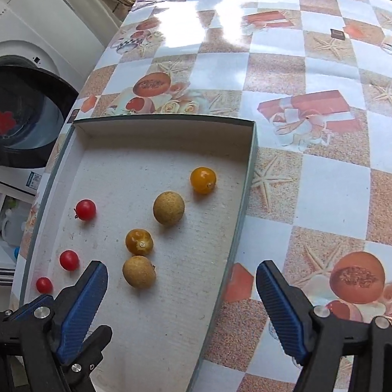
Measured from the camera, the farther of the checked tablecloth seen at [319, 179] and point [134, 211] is point [134, 211].
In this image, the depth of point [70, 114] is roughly 310 mm.
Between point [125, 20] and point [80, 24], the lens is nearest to point [125, 20].
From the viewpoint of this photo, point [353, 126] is 178 mm away.
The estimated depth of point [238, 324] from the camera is 163 mm.
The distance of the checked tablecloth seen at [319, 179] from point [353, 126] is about 69 mm.
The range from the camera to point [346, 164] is 172 mm.
